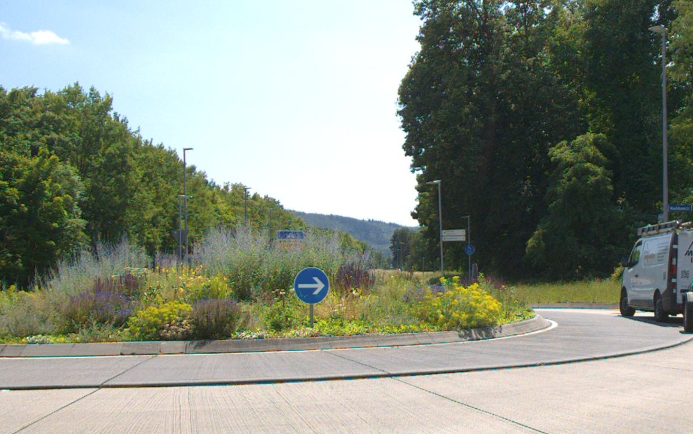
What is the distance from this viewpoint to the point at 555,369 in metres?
12.4

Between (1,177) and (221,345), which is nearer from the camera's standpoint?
(221,345)

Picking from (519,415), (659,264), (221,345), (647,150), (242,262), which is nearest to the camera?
(519,415)

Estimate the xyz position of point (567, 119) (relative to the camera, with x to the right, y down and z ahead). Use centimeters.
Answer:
(1368, -577, 5940)

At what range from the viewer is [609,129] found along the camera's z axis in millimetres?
67824

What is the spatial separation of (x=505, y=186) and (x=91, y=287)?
4647 cm

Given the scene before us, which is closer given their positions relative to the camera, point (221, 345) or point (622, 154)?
point (221, 345)

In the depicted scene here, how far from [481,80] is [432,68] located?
17.5ft

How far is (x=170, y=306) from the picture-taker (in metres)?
15.5

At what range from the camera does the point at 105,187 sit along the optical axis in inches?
3106

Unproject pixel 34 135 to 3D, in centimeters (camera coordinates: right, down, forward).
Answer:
(-2174, -542, 7021)

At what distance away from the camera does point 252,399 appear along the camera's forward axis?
411 inches

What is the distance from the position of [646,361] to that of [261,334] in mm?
5760

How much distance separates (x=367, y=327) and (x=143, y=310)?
373 centimetres

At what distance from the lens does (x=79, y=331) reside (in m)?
16.0

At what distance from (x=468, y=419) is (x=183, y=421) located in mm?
2668

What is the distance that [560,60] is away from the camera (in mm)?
60973

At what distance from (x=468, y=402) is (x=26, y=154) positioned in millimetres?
61669

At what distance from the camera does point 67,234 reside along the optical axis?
6627 centimetres

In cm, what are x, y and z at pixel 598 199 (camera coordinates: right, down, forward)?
(1433, -99, 5415)

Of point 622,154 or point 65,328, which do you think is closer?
point 65,328

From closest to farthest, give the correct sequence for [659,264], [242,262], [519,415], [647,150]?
[519,415]
[242,262]
[659,264]
[647,150]

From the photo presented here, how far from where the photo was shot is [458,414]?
9230mm
